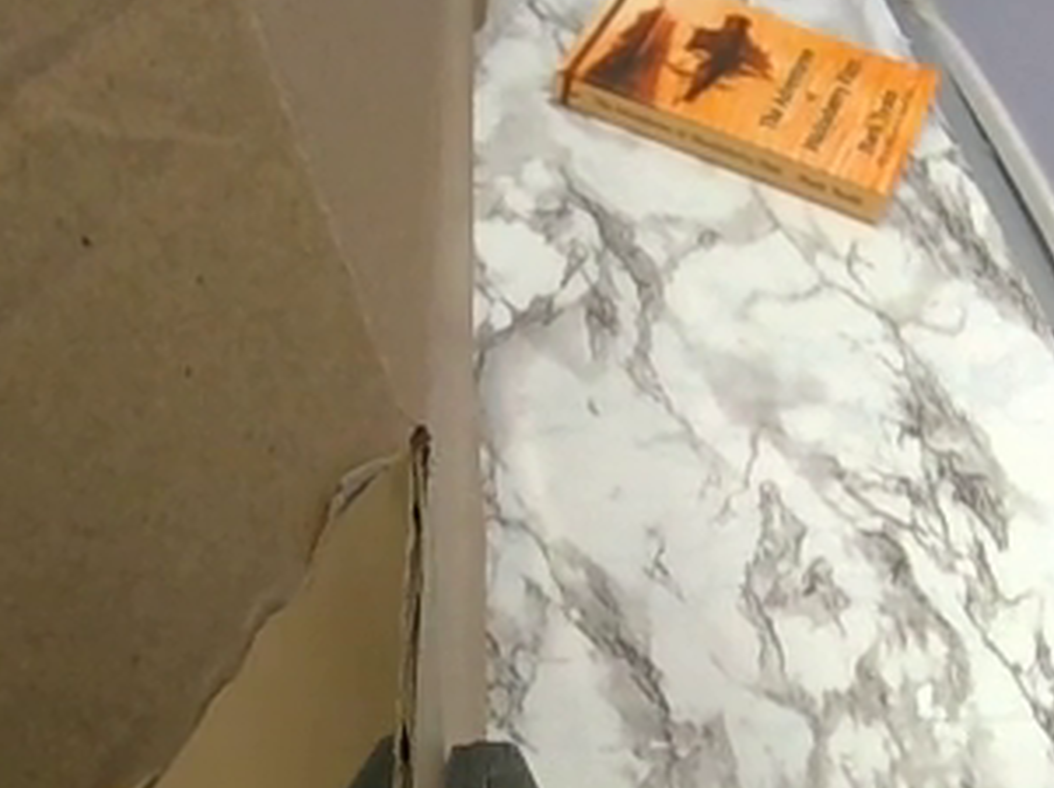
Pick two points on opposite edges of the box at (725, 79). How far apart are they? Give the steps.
Actual size ≈ 17.2 cm
Edges: (590, 28), (908, 148)
Size in the image = √((908 - 590)² + (148 - 28)²) = 340 px
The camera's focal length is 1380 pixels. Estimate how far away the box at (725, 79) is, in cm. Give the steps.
Distance = focal length · actual size / size in the image = 1380 · 17.2 / 340 = 69.8 cm
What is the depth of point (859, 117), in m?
0.69
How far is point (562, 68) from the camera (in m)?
0.68
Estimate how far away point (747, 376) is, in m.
0.60
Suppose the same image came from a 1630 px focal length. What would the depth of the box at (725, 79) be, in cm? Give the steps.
Distance = focal length · actual size / size in the image = 1630 · 17.2 / 340 = 82.5 cm
